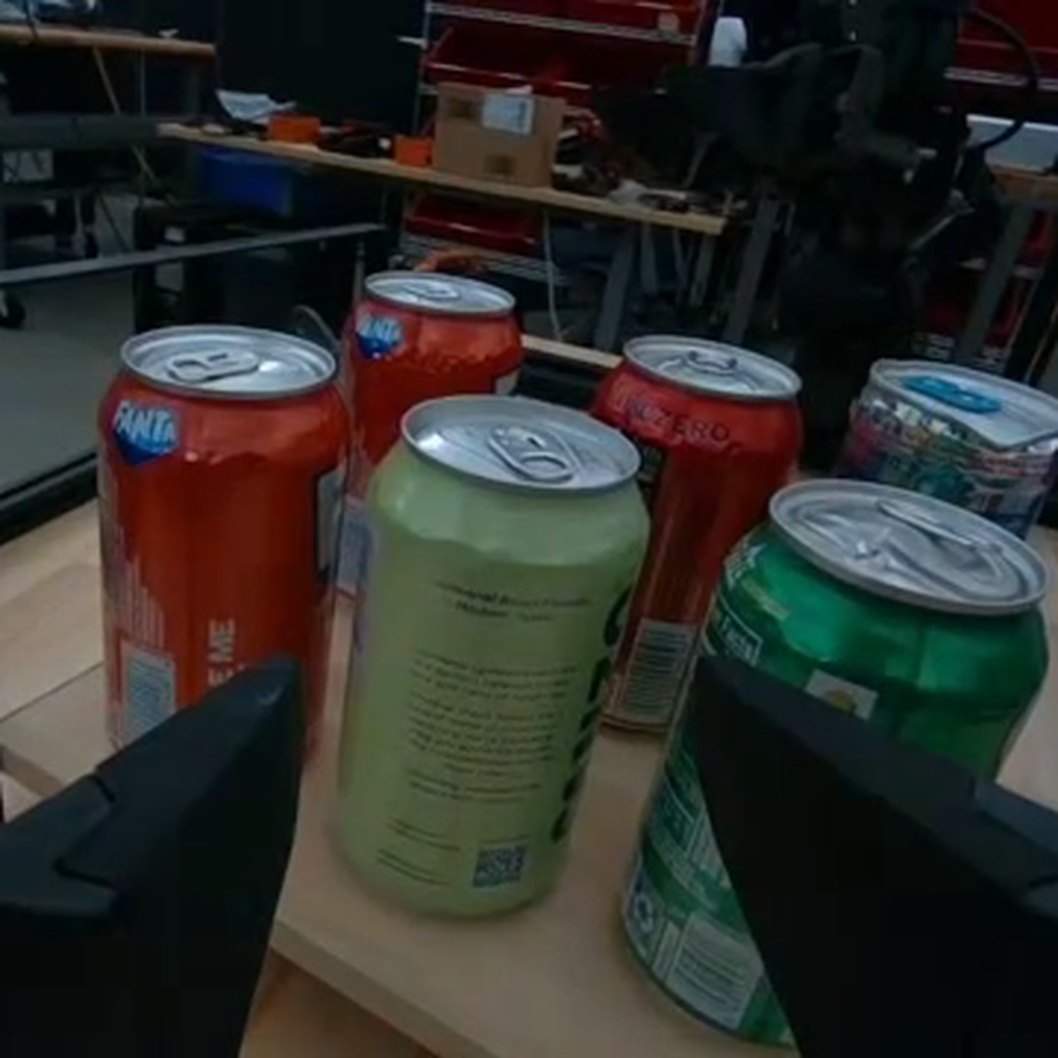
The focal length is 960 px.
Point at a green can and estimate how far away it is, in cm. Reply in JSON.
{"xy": [509, 524], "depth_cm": 19.7}
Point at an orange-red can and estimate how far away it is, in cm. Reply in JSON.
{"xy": [221, 407], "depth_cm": 22.6}
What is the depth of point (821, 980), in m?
0.080
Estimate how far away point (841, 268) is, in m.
0.653
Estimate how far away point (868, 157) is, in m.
0.568
